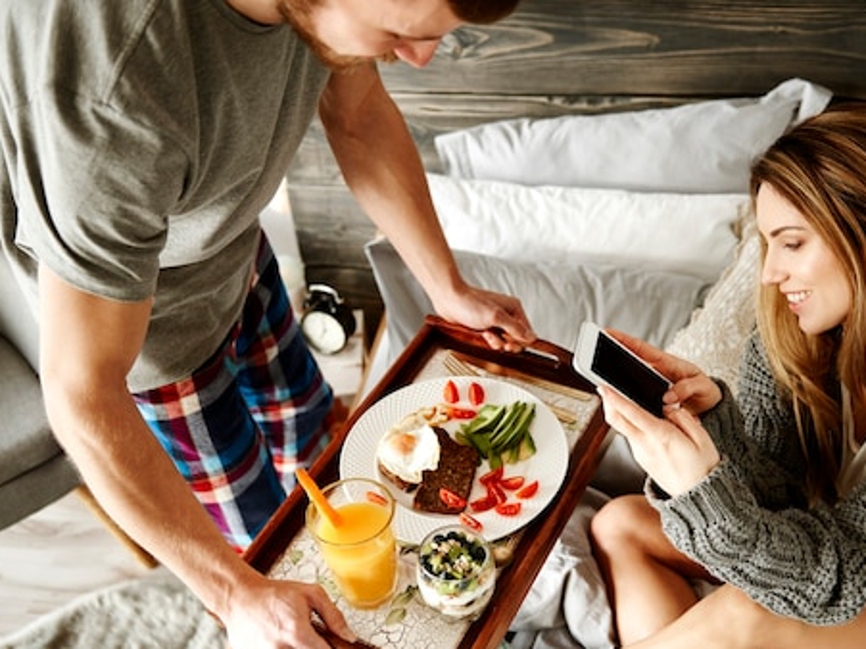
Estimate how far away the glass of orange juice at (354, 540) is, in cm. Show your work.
Endpoints: (345, 481), (368, 609)
Real size ≈ 16.2 cm
Apparent size = √((368 - 345)² + (609 - 481)²) = 130 px
Focal length ≈ 910 px
Depth = focal length × real size / apparent size = 910 × 16.2 / 130 = 113.4 cm
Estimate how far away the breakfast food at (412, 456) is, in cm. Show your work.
Endpoints: (380, 473), (434, 424)
Real size ≈ 10.2 cm
Apparent size = √((434 - 380)² + (473 - 424)²) = 73 px
Depth = focal length × real size / apparent size = 910 × 10.2 / 73 = 127.2 cm
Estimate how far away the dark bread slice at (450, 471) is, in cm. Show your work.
Endpoints: (445, 430), (423, 512)
Real size ≈ 11.9 cm
Apparent size = √((445 - 423)² + (512 - 430)²) = 85 px
Depth = focal length × real size / apparent size = 910 × 11.9 / 85 = 127.4 cm
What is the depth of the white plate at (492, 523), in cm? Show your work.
Endpoints: (339, 458), (569, 458)
Real size ≈ 33.1 cm
Apparent size = 569 - 339 = 230 px
Depth = focal length × real size / apparent size = 910 × 33.1 / 230 = 131.0 cm
